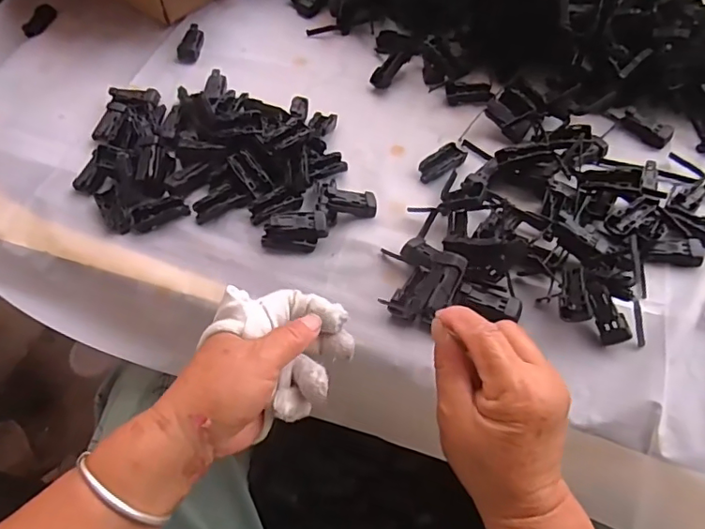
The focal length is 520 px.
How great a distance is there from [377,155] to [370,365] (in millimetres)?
210

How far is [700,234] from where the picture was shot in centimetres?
41.8

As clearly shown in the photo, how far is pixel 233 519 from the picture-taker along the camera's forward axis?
0.45 meters

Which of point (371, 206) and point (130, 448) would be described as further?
point (371, 206)

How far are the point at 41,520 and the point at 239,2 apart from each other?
575 millimetres

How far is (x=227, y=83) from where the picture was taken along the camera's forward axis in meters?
0.55

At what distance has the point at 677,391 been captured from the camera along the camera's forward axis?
1.220 feet

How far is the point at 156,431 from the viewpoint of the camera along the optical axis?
0.29 m

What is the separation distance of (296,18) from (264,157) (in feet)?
0.79

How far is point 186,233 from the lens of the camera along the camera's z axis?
18.14 inches

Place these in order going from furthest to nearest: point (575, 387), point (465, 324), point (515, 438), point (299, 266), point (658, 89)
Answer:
point (658, 89), point (299, 266), point (575, 387), point (465, 324), point (515, 438)

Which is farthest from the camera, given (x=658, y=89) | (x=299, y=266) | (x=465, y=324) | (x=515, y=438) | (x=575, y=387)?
(x=658, y=89)

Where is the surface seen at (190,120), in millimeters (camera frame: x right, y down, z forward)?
(-157, -140, 507)

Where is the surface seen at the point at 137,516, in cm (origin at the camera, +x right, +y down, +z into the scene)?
(-12.0, 14.0, 29.1)

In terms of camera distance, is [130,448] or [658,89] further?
[658,89]

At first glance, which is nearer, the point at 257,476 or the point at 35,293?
the point at 35,293

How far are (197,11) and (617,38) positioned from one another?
0.46 m

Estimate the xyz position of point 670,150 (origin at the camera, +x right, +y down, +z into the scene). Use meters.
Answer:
(0.298, -0.107, 0.490)

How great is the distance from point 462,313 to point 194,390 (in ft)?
0.54

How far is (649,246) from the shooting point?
41.9 cm

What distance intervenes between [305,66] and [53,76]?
273 millimetres

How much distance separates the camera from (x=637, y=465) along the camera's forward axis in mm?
360

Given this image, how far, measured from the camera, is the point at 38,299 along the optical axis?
44.3 centimetres
